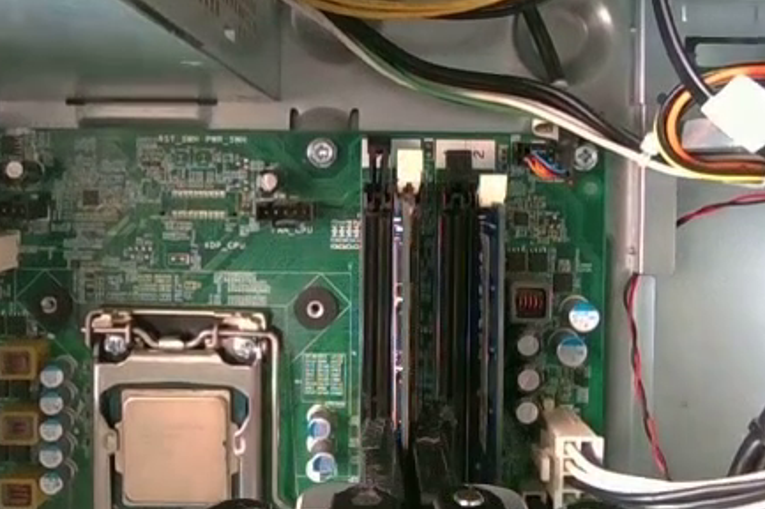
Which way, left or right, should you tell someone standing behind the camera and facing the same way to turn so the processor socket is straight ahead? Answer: Left.
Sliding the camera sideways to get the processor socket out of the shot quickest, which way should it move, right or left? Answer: Right.
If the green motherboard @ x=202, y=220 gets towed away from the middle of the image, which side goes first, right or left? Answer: Left.
